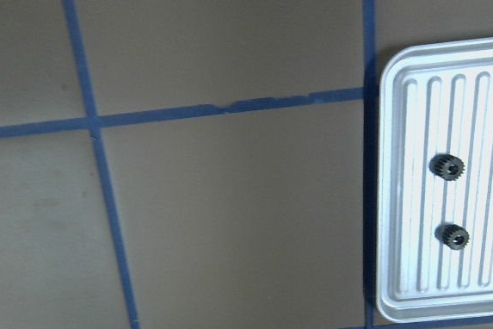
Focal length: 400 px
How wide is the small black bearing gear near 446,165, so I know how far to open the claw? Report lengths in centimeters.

About 2.8 centimeters.

